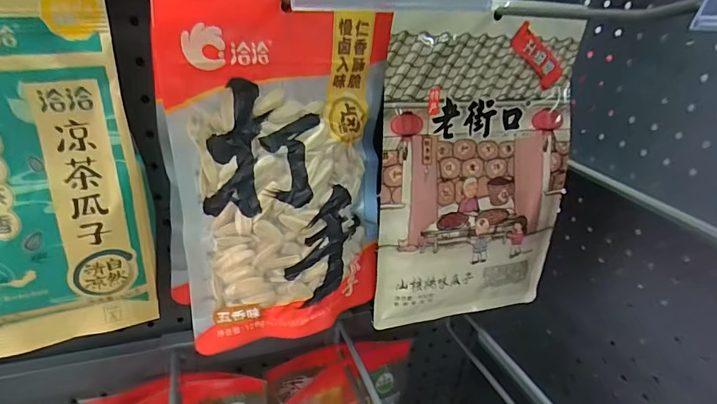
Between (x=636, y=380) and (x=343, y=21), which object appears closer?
(x=343, y=21)

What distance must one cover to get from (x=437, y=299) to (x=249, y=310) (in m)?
0.165

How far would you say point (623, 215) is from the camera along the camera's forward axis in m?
0.475

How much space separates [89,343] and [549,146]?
417 mm

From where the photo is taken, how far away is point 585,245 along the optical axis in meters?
0.513

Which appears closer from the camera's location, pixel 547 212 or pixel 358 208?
pixel 358 208

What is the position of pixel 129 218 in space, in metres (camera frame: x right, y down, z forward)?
(-0.146, 0.011, 0.277)

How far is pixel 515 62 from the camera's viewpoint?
0.345 metres

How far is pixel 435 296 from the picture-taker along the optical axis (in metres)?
0.377

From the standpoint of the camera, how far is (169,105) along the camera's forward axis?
0.246 meters

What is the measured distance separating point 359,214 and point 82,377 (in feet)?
0.950

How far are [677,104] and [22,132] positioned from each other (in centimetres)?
50.1

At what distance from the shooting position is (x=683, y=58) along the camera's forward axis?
405 mm

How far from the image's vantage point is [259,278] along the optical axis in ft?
0.952

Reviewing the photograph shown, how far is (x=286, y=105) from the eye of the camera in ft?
0.936

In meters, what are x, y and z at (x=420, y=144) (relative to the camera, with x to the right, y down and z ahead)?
(0.045, -0.042, 0.335)

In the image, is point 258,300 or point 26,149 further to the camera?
point 258,300

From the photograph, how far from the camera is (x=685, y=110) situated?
40.5 centimetres

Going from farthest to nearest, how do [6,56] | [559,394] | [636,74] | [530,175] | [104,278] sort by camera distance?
[559,394] → [636,74] → [530,175] → [104,278] → [6,56]

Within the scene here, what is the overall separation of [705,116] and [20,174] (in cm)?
50.7

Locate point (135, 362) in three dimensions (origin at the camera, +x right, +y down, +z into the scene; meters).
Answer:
(-0.199, 0.144, 0.383)

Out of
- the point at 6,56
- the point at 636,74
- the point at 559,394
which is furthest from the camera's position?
the point at 559,394

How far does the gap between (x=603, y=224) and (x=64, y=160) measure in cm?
50.2
